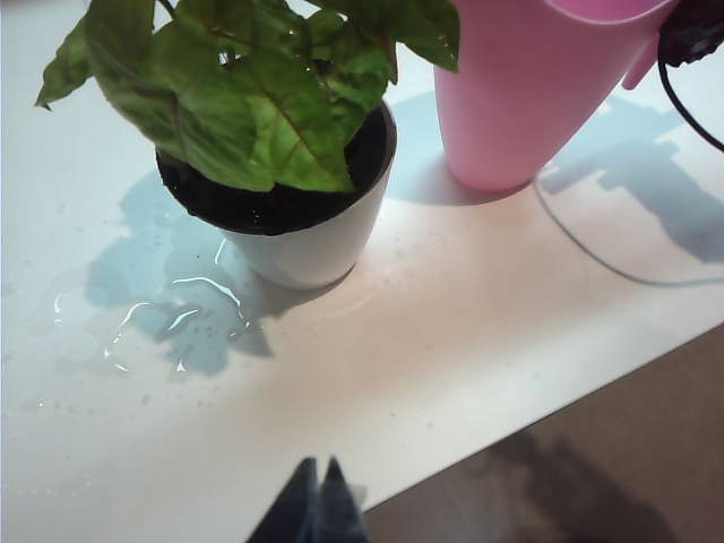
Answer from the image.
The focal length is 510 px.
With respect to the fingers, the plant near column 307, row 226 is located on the left.
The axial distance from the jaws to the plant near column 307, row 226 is 189 millimetres.
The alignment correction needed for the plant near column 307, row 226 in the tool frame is 27 millimetres to the left and 33 millimetres down.
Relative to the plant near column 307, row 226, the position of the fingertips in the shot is lower.
